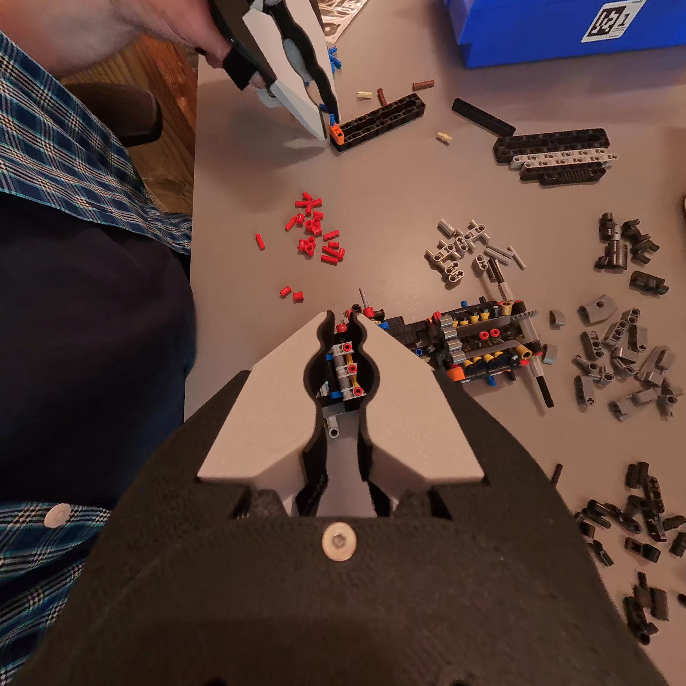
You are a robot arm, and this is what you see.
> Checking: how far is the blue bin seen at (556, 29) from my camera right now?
28.9 cm
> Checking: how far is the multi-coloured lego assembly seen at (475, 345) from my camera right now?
21.1 cm
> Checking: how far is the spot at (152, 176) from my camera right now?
66.7 cm
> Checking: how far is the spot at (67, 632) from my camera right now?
4.3 cm
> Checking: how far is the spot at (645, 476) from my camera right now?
20.0 cm
